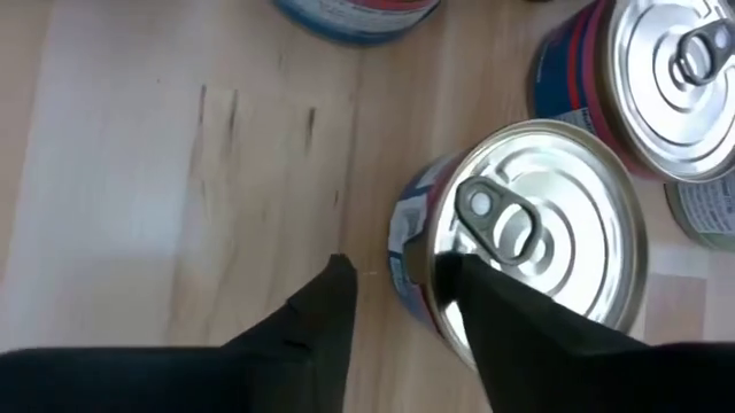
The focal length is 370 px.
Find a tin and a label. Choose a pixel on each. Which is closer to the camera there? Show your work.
Tin: pixel (559, 236), depth ≈ 11.6 cm
Label: pixel (708, 202), depth ≈ 18.1 cm
Compare the depths: 11.6 < 18.1
Answer: tin
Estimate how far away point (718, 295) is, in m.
0.21
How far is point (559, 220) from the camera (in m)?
0.12
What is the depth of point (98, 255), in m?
0.11
